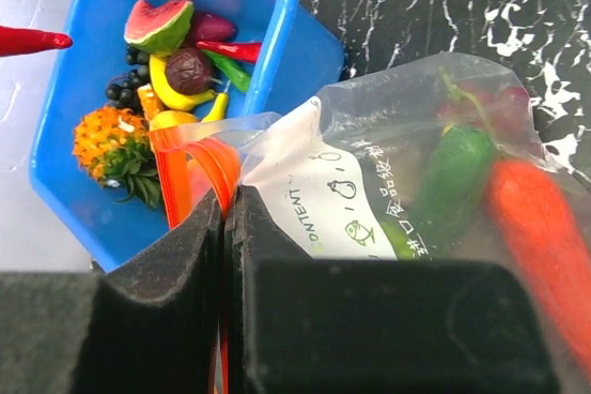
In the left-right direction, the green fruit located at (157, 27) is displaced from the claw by 94 mm to the left.
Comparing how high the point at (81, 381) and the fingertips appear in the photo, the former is lower.
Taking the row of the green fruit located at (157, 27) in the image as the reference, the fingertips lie below it.
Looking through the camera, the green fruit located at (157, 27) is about 525 mm away.
